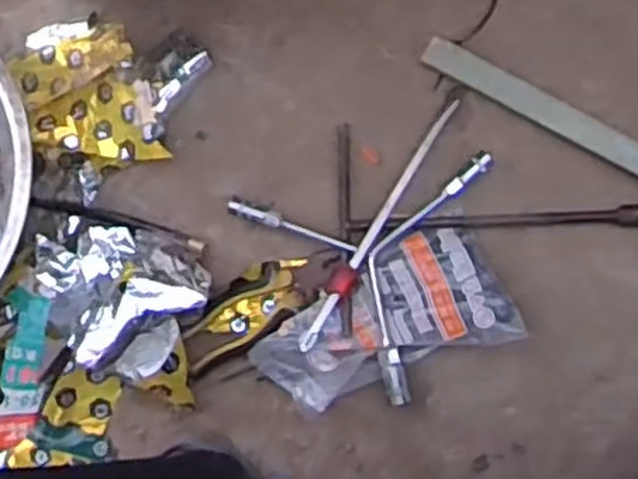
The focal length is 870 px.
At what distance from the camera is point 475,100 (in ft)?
2.620

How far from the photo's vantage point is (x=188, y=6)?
84.2 centimetres

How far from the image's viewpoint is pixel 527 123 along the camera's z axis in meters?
0.786

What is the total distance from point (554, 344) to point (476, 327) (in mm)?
74

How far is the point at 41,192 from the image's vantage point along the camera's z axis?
2.758 ft

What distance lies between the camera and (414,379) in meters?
0.786

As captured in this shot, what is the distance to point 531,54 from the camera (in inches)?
31.43

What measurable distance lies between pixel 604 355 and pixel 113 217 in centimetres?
46.4

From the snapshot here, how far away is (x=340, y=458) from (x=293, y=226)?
0.219 metres

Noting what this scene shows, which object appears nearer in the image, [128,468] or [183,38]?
[128,468]

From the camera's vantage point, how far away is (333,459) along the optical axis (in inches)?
31.79

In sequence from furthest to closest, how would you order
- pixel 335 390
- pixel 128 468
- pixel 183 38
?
pixel 183 38 → pixel 335 390 → pixel 128 468

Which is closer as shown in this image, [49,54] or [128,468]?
[128,468]

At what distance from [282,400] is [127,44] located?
1.197ft

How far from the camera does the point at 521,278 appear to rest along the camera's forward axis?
2.571 ft

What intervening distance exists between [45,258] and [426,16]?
16.79 inches

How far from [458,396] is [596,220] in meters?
0.200

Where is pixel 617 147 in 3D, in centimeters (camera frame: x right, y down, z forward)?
(26.1, -8.1, 76.0)

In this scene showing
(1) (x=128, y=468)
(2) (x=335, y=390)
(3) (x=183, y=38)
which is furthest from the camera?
(3) (x=183, y=38)

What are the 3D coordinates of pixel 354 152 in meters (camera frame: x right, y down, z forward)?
(0.033, -0.081, 0.815)

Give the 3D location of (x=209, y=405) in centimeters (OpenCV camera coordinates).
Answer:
(-10.2, 15.4, 81.0)

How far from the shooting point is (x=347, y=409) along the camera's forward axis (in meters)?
0.796
